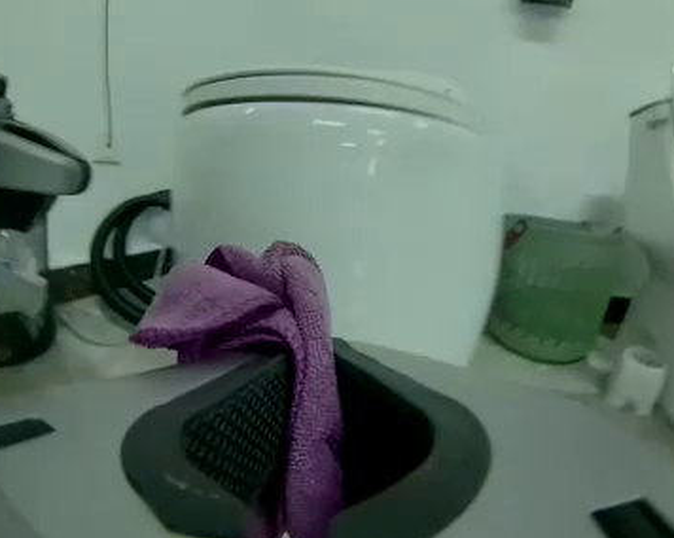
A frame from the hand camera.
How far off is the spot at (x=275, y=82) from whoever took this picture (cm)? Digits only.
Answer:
15.1
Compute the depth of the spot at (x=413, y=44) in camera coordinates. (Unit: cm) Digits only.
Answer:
76.7
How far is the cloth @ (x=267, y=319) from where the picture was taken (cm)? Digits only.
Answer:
10.6
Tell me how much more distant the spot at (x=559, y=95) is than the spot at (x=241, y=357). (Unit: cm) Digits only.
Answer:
56.0
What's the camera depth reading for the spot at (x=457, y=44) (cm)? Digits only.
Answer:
71.9
